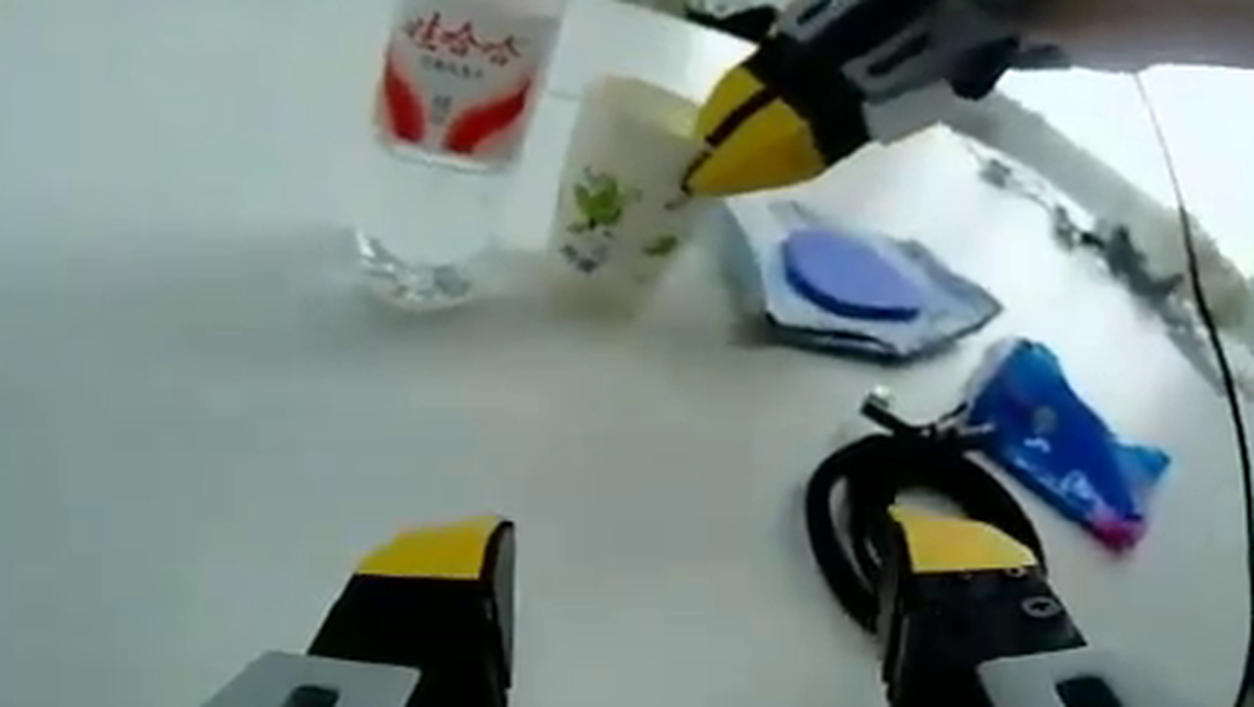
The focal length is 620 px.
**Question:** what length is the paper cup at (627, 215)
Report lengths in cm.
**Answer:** 9.3

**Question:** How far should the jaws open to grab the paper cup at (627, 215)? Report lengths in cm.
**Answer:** 5.6

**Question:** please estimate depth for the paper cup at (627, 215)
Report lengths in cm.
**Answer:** 23.0

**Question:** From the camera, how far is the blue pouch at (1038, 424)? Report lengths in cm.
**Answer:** 29.1

